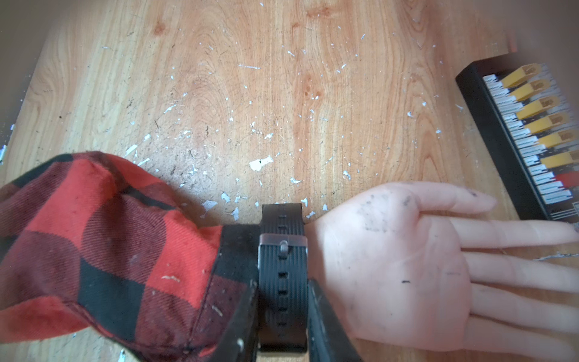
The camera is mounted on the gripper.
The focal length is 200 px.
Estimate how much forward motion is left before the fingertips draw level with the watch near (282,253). Roughly 6 millimeters.
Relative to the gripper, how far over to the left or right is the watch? Left: 1 millimeter.
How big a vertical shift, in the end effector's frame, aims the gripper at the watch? Up: 17 millimeters.
